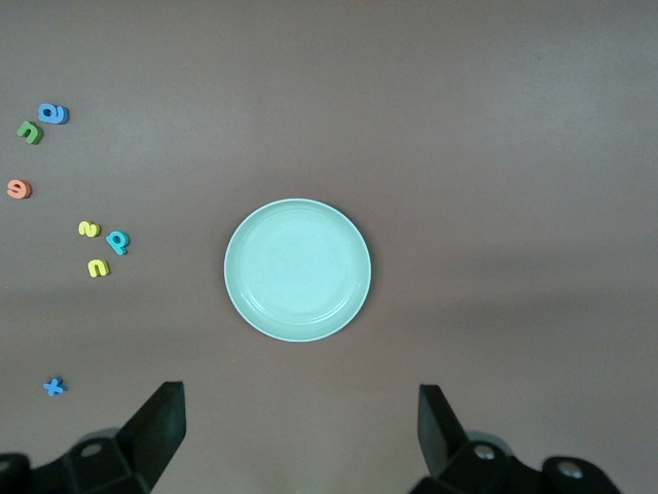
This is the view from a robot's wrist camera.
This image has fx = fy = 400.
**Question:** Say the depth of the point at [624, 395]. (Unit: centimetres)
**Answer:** 57.9 cm

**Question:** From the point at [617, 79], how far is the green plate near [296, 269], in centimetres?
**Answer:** 48.5 cm

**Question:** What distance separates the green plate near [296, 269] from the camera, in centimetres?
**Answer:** 55.7 cm

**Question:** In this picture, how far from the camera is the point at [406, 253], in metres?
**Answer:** 0.553 m

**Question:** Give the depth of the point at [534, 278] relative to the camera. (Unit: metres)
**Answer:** 0.554 m

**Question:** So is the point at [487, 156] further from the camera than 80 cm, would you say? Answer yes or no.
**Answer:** no

